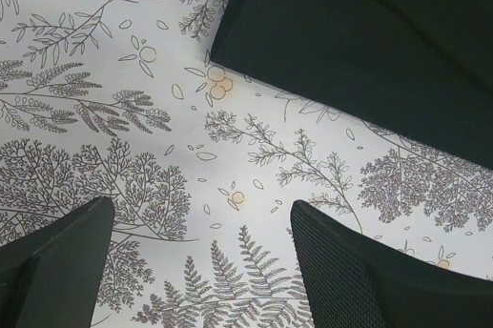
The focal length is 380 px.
Would a 59 mm advance of the TCP along its approach vector fall short of the black cloth at (386, 26)? (Y/N)
Y
Is the black cloth at (386, 26) sitting left or right of the fingertips? Tell me briefly.
Aligning the TCP with the black cloth at (386, 26) requires a shift to the right.
